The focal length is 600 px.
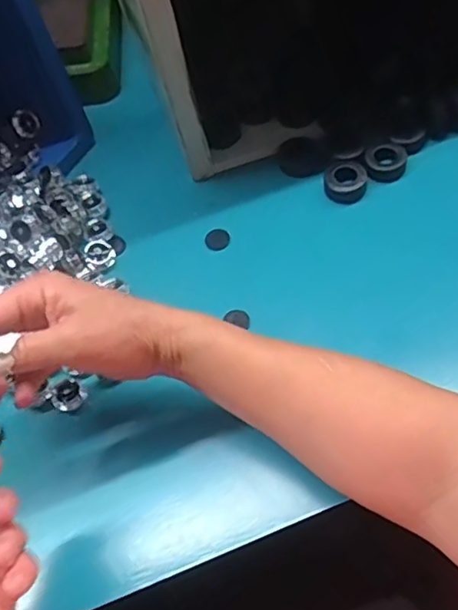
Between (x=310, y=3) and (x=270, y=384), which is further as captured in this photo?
(x=310, y=3)

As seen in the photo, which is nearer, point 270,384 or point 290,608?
point 270,384

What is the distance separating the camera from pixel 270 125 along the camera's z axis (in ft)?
1.965

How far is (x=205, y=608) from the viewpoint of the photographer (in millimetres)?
519

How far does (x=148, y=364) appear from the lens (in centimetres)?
37.2

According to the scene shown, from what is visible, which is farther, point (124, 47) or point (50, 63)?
point (124, 47)

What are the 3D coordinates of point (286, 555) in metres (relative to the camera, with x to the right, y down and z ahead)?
(0.051, 0.228, 0.516)

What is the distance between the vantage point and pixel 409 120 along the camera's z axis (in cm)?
57.7

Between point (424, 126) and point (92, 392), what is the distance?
1.259ft

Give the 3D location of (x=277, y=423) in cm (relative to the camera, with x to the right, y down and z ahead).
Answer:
(3.0, 7.3, 36.0)

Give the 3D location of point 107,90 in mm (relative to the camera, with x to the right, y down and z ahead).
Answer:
(-129, -228, 691)

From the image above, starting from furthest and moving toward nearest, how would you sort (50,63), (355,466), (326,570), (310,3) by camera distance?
(310,3) → (50,63) → (326,570) → (355,466)

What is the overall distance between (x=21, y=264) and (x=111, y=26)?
33.8 centimetres

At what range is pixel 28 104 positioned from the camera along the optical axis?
0.616m

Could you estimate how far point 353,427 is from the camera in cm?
33.6

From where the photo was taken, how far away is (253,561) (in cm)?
52.3

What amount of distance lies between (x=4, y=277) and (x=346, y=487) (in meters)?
0.315

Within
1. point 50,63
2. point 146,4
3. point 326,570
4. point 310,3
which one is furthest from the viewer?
point 310,3

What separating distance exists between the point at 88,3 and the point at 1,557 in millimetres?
607

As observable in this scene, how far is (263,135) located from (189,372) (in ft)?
1.015

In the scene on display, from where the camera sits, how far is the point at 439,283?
746mm

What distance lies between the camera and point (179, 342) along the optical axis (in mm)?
367

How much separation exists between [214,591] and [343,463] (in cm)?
25.6
